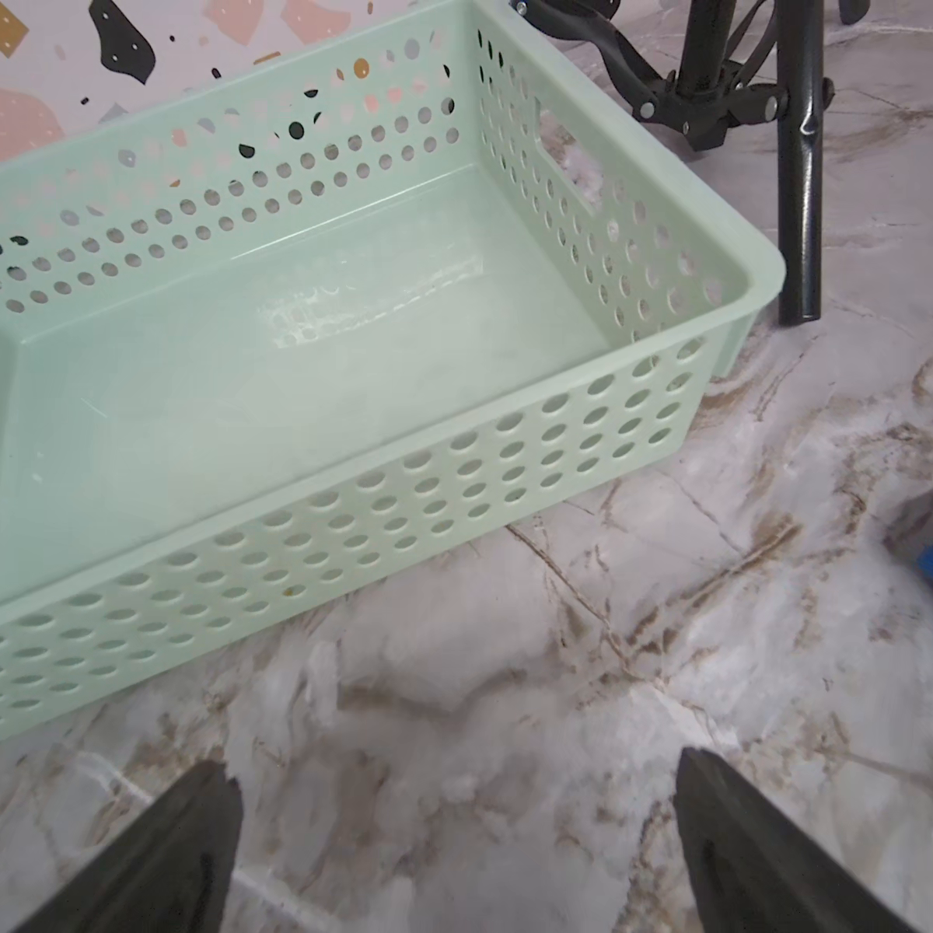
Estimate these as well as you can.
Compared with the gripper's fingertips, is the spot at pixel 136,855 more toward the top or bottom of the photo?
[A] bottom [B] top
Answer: [A] bottom
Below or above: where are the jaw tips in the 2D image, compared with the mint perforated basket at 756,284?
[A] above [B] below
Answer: [B] below
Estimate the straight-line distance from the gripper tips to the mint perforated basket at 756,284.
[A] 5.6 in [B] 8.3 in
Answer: [A] 5.6 in
